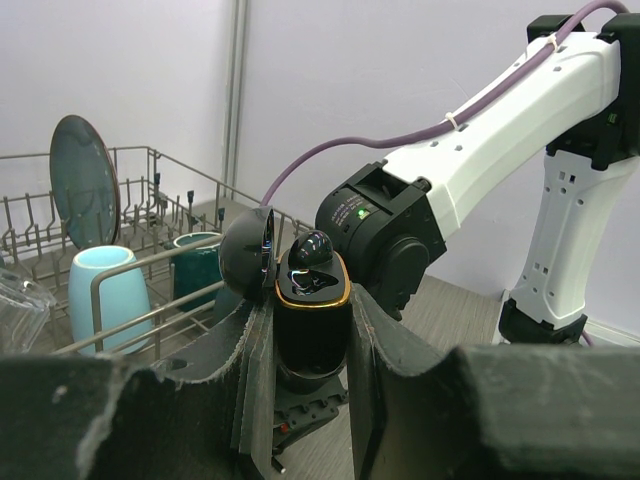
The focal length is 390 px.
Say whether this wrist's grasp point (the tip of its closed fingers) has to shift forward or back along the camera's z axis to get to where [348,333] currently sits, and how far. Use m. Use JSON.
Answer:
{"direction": "back", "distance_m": 0.031}

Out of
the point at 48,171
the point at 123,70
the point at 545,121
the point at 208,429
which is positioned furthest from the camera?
the point at 123,70

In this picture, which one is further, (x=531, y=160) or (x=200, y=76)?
(x=200, y=76)

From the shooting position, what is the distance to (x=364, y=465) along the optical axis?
0.281ft

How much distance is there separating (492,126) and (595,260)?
575 millimetres

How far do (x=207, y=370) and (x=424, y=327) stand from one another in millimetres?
612

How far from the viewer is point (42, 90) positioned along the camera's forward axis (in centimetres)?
61.0

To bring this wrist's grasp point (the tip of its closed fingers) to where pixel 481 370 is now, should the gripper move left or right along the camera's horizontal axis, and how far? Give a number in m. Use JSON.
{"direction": "right", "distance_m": 0.017}

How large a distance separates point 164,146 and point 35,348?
513 mm

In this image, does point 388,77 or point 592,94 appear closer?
point 592,94

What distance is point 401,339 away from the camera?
0.289ft

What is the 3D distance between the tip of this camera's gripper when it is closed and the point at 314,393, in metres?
0.22

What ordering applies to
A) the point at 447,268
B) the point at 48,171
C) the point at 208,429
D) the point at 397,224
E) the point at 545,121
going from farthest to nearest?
the point at 447,268, the point at 48,171, the point at 545,121, the point at 397,224, the point at 208,429

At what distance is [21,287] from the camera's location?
1.206 feet

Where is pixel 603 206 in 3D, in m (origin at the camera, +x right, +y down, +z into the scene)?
(0.262, -0.033, 0.360)

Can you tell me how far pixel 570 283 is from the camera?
1.326 feet

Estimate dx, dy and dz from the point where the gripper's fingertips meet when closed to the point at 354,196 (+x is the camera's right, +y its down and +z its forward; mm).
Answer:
(26, -50, 121)

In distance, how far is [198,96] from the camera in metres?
0.88

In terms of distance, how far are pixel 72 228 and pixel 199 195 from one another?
1.269 ft

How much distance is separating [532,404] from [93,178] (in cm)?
63.0

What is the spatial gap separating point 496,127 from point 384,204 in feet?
0.31

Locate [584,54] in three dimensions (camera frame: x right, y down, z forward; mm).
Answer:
(183, -131, 270)

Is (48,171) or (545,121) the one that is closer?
(545,121)

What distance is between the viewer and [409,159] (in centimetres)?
27.3

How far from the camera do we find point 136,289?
42.1 cm

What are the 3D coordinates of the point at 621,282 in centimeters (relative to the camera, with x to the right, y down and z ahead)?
(52.6, 7.1, 67.9)

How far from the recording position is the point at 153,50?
0.75 m
